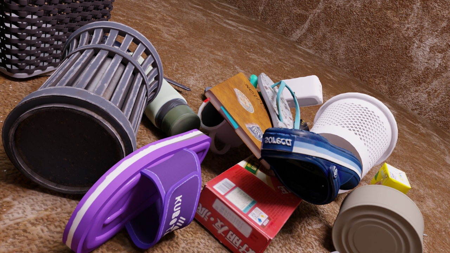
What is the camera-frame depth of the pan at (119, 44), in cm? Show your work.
Edges: (104, 36), (187, 91)
Actual size across the line of sight ≈ 24.2 cm
Size in the image = sqrt((187 - 104)^2 + (91 - 36)^2) = 100 px
Focal length ≈ 320 px
Distance = focal length * actual size / size in the image = 320 * 24.2 / 100 = 77.4 cm
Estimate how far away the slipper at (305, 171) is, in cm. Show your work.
Edges: (263, 134), (356, 186)
Actual size across the line of sight ≈ 16.2 cm
Size in the image = sqrt((356 - 263)^2 + (186 - 134)^2) = 107 px
Distance = focal length * actual size / size in the image = 320 * 16.2 / 107 = 48.4 cm
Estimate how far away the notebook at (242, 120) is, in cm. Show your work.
Edges: (206, 91), (270, 168)
Actual size across the line of sight ≈ 18.9 cm
Size in the image = sqrt((270 - 206)^2 + (168 - 91)^2) = 100 px
Distance = focal length * actual size / size in the image = 320 * 18.9 / 100 = 60.5 cm
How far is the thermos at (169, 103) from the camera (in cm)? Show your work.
Edges: (159, 89), (198, 128)
Actual size across the line of sight ≈ 10.8 cm
Size in the image = sqrt((198 - 159)^2 + (128 - 89)^2) = 55 px
Distance = focal length * actual size / size in the image = 320 * 10.8 / 55 = 62.8 cm
